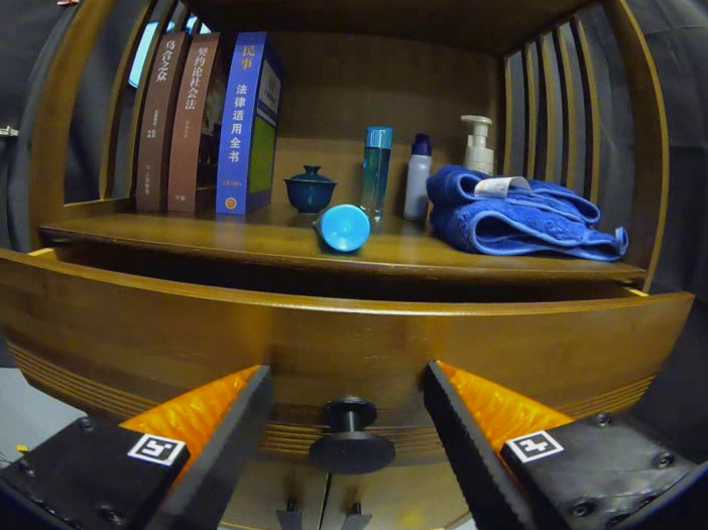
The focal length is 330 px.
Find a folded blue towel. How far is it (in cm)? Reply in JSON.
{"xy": [516, 217], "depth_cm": 23.5}
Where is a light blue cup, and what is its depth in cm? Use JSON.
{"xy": [343, 227], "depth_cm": 20.6}
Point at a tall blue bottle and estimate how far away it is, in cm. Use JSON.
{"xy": [376, 169], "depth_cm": 42.6}
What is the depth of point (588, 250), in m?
0.24
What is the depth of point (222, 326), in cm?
13.5
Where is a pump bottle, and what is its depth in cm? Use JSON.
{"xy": [479, 144], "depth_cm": 42.7}
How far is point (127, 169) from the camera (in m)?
0.31
